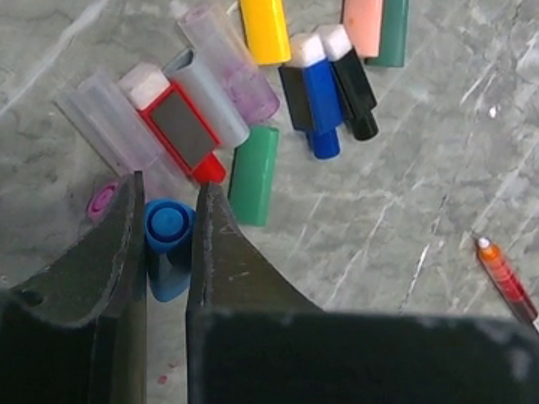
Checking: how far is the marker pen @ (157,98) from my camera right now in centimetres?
Estimated at 15.8 cm.
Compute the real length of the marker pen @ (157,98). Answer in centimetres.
I'd guess 4.2 cm.
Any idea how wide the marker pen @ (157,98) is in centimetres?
I'd put it at 1.3 cm.
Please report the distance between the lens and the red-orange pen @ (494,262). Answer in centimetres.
Around 25.6 cm.
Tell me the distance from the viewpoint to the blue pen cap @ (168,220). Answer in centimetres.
Its depth is about 12.0 cm.
